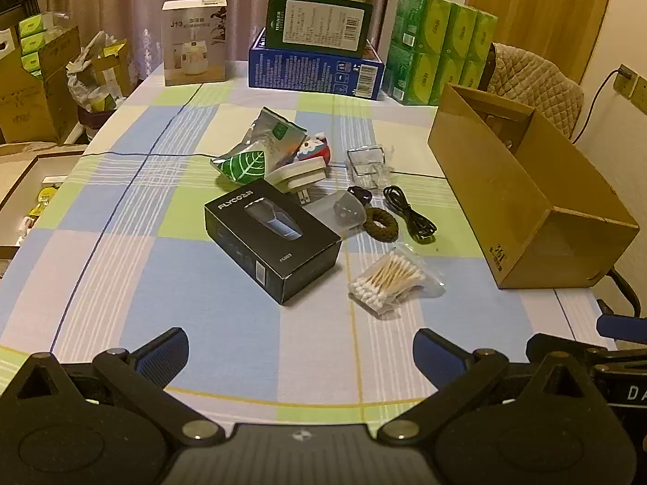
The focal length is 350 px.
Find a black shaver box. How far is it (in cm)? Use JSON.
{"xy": [271, 240], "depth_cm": 32.9}
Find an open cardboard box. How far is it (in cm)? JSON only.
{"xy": [527, 201], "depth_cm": 31.9}
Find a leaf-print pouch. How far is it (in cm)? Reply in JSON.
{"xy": [244, 166], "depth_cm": 43.5}
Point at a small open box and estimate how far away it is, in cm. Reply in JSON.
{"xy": [19, 219], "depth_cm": 65.8}
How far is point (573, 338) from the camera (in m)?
0.329
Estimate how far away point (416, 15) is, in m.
0.560
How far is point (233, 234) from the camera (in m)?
0.332
